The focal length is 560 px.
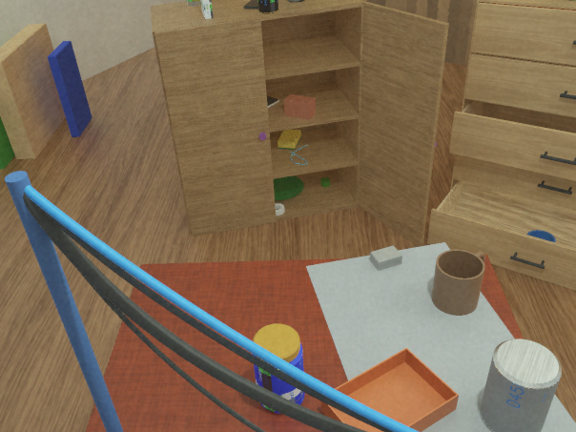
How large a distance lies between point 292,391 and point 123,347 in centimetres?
29.6

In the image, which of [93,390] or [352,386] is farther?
[352,386]

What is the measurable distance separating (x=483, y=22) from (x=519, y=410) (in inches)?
56.78

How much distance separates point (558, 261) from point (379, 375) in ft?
4.25

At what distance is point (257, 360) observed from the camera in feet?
1.55

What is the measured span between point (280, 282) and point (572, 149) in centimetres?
122.1

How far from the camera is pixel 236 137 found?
6.634 ft

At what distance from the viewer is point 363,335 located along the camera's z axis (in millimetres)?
871

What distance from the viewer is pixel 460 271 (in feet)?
3.05

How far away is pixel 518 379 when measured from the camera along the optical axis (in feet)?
2.18

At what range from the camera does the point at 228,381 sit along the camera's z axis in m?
0.50

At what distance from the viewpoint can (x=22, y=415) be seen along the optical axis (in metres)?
1.58

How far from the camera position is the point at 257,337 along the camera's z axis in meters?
0.73

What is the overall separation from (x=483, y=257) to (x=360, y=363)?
0.27 m

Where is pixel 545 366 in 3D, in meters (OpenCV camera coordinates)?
(0.298, 0.175, 0.677)

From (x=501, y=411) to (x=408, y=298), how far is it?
0.852 ft

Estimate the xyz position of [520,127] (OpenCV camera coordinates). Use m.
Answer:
(0.723, -0.277, 1.823)

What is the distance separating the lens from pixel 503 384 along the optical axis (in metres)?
0.68

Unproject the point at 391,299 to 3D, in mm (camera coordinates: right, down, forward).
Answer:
(167, 136, 930)
